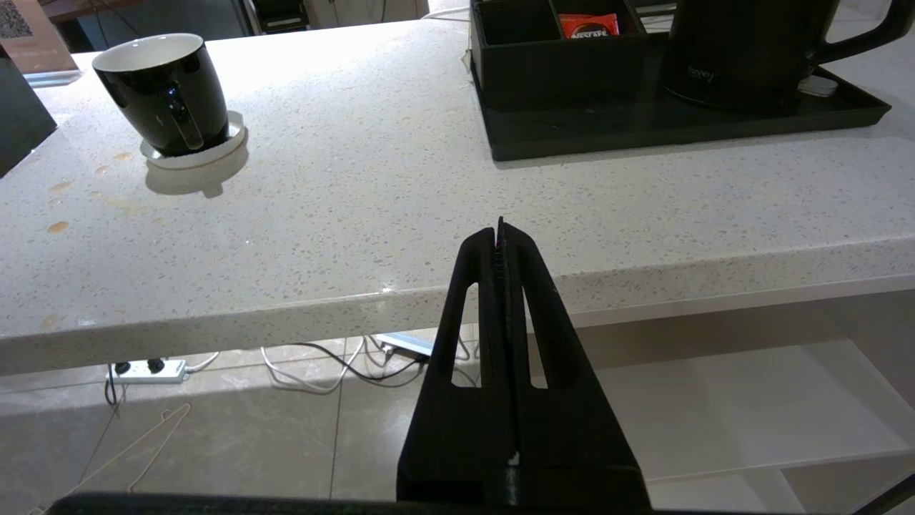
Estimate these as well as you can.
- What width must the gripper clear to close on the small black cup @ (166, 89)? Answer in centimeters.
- around 8.1cm
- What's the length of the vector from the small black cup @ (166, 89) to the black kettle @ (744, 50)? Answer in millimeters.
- around 481mm
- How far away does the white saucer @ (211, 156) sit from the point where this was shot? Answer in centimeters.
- around 40.7cm
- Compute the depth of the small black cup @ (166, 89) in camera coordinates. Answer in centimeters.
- around 37.4cm
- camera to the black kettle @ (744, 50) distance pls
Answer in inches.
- around 15.3in
